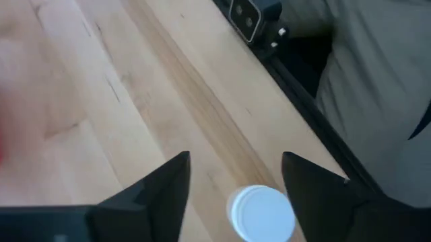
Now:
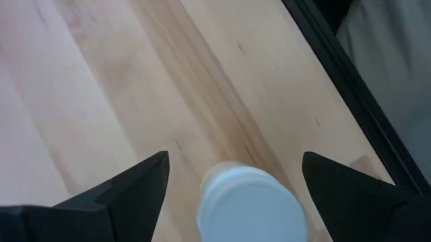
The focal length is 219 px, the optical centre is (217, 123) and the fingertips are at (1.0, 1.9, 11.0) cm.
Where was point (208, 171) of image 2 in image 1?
[231, 193]
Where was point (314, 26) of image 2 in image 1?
[294, 91]
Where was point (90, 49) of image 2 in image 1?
[147, 114]
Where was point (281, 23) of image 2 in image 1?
[271, 90]
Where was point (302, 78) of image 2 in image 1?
[291, 129]
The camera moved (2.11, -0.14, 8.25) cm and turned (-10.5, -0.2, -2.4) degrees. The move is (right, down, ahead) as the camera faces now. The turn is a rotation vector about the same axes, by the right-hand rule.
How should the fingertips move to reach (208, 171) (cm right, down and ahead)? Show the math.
In image 1: (231, 193)
Lens distortion: small
With the camera's turn undone = (231, 193) rotated by (10.5, 0.2, 2.4) degrees = (229, 151)
Disparity in x = 229 − 208 = 21 px
Pixels from centre = 229 − 217 = 12 px
Depth = (focal length × move right − pixels from centre × move ahead) ÷ disparity = (219 × 2.11 − 12 × 8.25) ÷ 21 = (462.09 − 99) ÷ 21 = 363.09 ÷ 21 = 17.3 cm
Right of the camera = (x − centre x) × depth ÷ focal length = (208 − 217) × 17.3 ÷ 219 = -0.7 cm
Down from the camera = (y − centre y) × depth ÷ focal length = (171 − 123) × 17.3 ÷ 219 = 3.8 cm
From the fingertips = (right, down, depth) − fingertips = (-0.7, 3.8, 17.3) − (1.0, 1.9, 11.0) = (-1.7, 1.9, 6.3) cm
Between the fingers? no
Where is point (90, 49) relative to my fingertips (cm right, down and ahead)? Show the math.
In image 1: (147, 114)
Lens distortion: small
With the camera's turn undone = (147, 114) rotated by (10.5, 0.2, 2.4) degrees = (147, 70)
Disparity in x = 147 − 90 = 57 px
Pixels from centre = 147 − 217 = -70 px
Depth = (focal length × move right − pixels from centre × move ahead) ÷ disparity = (219 × 2.11 − (-70) × 8.25) ÷ 57 = (462.09 − (-577.5)) ÷ 57 = 1039.59 ÷ 57 = 18.2 cm
Right of the camera ≈ -10.7 cm
Down from the camera ≈ -6.3 cm
From the fingertips = (right, down, depth) − fingertips = (-10.7, -6.3, 18.2) − (1.0, 1.9, 11.0) = (-11.7, -8.2, 7.2) cm
Between the fingers? no
